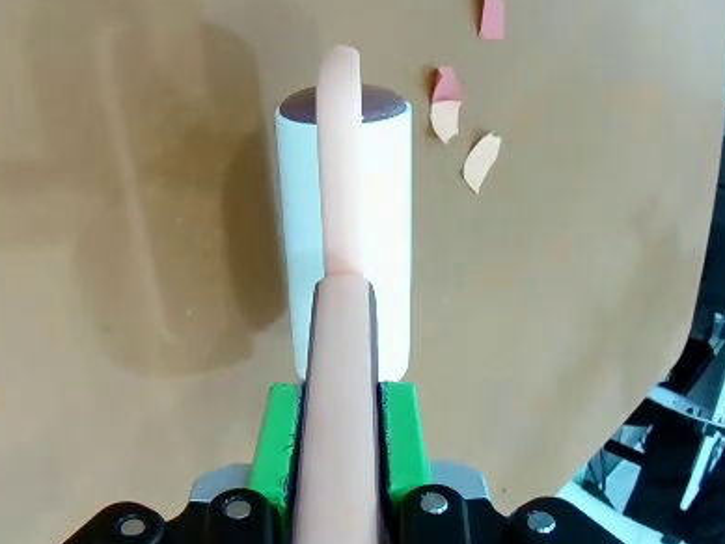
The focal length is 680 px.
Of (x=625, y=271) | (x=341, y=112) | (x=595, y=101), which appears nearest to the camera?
(x=341, y=112)

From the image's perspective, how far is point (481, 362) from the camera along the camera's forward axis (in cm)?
40.4

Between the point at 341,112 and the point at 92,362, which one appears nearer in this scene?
the point at 341,112

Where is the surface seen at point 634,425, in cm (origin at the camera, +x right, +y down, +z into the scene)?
(96.7, 55.0, 223.3)

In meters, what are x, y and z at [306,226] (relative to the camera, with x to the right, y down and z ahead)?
(-0.016, -0.013, 0.188)

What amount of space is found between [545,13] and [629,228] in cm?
24.3

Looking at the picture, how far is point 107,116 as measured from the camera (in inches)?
7.55

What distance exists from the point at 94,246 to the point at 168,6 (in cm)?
8.0

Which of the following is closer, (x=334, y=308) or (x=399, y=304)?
(x=334, y=308)

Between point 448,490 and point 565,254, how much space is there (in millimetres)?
363

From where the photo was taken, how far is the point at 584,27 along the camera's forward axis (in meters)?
0.384

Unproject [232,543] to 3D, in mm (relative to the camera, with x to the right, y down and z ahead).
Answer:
(-19, 42, 96)

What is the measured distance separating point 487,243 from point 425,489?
26.7cm

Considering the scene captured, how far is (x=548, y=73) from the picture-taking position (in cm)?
36.5

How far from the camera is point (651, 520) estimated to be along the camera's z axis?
210.2 cm

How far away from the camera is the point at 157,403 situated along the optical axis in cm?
23.7

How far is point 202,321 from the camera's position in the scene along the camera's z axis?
242mm

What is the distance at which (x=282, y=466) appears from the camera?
4.73 inches

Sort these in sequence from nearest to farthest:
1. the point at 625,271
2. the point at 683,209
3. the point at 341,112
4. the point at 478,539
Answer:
the point at 478,539
the point at 341,112
the point at 625,271
the point at 683,209

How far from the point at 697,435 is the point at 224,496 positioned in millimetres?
2229

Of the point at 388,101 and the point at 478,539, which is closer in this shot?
the point at 478,539

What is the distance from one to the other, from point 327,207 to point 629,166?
39.6 centimetres

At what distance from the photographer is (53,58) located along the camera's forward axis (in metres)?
0.173
